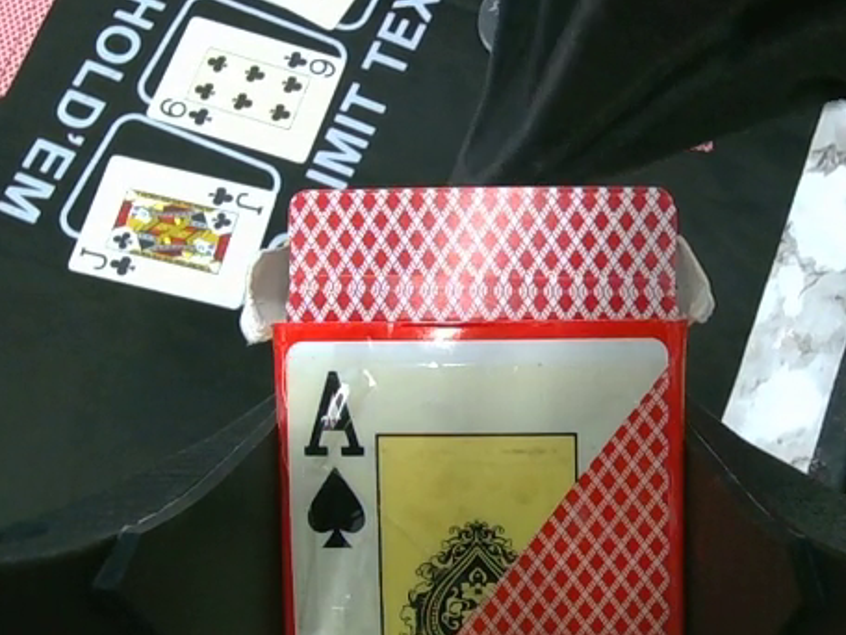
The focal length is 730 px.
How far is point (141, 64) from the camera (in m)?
0.381
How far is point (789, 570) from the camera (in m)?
0.067
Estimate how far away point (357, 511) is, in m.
0.113
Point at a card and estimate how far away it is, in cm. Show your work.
Position in the image: (255, 91)
Endpoints: (170, 65), (326, 112)
Apparent span = √((326 − 170)² + (112 − 65)²) = 163 px
Real span ≈ 8.8 cm
Distance = focal length × real span / apparent span = 730 × 8.8 / 163 = 39.4 cm
